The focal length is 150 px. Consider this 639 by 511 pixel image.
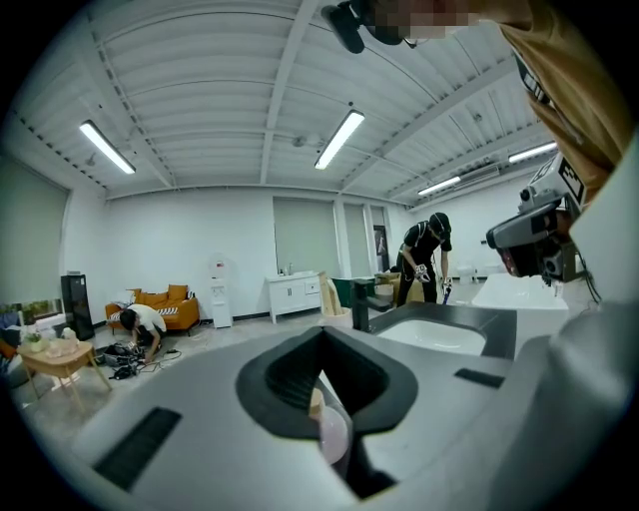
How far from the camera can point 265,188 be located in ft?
9.544

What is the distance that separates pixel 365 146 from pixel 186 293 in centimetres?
401.6

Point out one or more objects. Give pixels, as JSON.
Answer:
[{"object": "bottle", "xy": [331, 436]}]

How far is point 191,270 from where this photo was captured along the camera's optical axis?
222.8 cm

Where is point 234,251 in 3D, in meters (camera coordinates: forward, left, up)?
(2.581, 1.606, 0.068)

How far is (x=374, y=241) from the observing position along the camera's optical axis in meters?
4.207

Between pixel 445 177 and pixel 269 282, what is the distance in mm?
4743

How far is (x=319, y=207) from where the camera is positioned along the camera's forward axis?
3.528 meters

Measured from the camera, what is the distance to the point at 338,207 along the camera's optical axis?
143.01 inches

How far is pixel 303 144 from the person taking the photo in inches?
63.98

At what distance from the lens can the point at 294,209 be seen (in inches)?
127.70

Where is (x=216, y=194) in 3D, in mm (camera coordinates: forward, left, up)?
(2491, 2041, 1189)

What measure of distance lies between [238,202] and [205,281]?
1641 millimetres

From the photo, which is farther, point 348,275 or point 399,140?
point 348,275

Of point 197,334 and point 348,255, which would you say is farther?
point 348,255

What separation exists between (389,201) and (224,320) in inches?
196.86

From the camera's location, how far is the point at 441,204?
379.8cm

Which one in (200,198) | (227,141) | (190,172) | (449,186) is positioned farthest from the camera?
(449,186)
